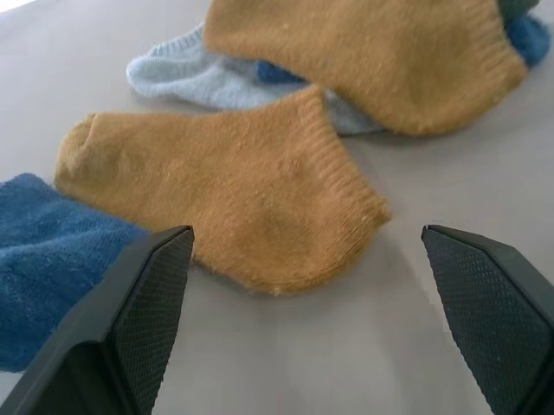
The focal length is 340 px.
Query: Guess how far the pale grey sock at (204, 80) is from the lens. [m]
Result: Maybe 0.189 meters.
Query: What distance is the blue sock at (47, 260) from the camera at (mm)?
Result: It's roughly 111 millimeters from the lens.
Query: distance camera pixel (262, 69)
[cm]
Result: About 17.9 centimeters.
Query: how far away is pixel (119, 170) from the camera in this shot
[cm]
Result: 16.2 centimeters, roughly.
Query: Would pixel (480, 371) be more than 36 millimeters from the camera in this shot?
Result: Yes
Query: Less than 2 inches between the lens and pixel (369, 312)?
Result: No
